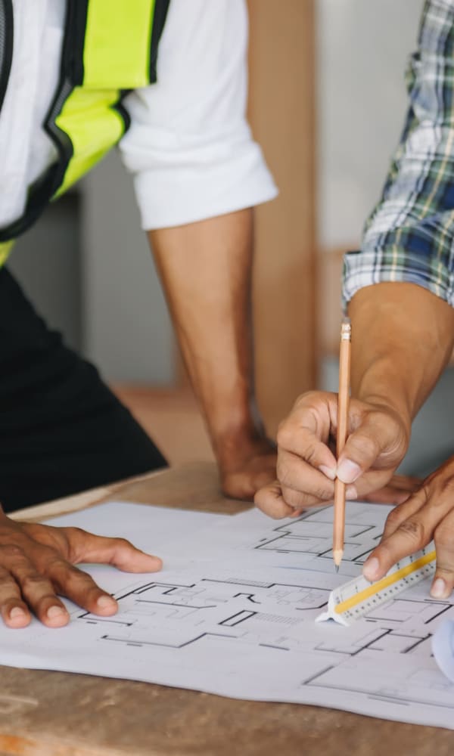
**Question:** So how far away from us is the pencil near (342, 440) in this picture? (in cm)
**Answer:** The depth is 103.4 cm.

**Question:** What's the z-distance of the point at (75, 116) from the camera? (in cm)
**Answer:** The camera is 132.0 cm from the point at (75, 116).

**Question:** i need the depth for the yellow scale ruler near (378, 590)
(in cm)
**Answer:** I'd estimate 100.1 cm.

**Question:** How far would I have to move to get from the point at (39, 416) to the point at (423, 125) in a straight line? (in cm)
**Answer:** About 46.5 cm.

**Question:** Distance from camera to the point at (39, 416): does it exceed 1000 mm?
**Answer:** yes

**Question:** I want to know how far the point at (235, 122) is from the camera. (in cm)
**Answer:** It's roughly 141.4 cm from the lens.

